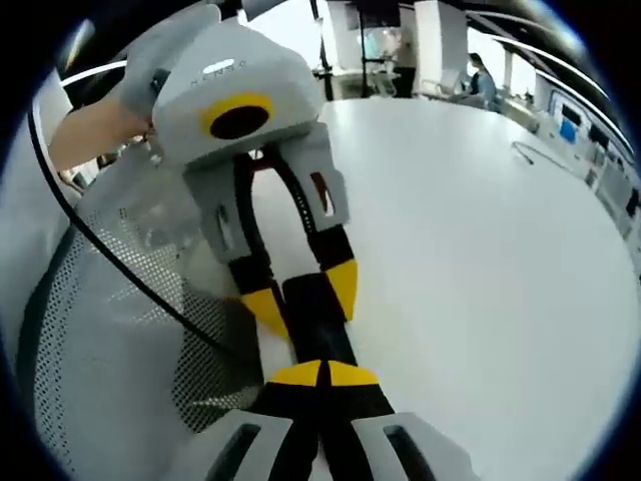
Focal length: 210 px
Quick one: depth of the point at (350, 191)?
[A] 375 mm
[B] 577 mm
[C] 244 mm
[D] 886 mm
C
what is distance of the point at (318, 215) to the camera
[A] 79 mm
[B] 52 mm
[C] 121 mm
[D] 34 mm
C
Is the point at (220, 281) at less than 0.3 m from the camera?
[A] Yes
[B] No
A
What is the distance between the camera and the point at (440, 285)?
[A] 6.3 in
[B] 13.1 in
A
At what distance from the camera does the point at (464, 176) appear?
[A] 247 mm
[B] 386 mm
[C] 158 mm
A
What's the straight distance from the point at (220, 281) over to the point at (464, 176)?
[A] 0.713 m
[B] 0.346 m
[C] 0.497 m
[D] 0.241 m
B
